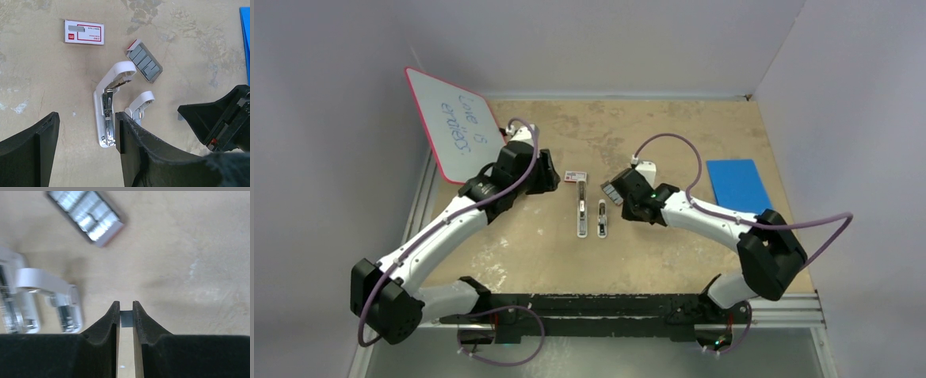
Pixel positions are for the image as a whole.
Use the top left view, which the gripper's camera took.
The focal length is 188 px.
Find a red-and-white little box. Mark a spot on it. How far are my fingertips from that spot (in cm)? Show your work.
Where the fingertips would meet: at (89, 116), depth ≈ 14.8 cm
Red-and-white little box: at (84, 32), depth ≈ 31.7 cm
Forward = object depth - fingertip depth = 31.7 - 14.8 = 16.9 cm
Right of the fingertips ≈ -1.7 cm
Down from the fingertips ≈ -11.2 cm
Distance = √(forward² + right² + down²) = √(16.9² + (-1.7)² + (-11.2)²) = 20.3 cm
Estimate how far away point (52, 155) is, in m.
0.12
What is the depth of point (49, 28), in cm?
31.2
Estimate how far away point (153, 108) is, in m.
0.38
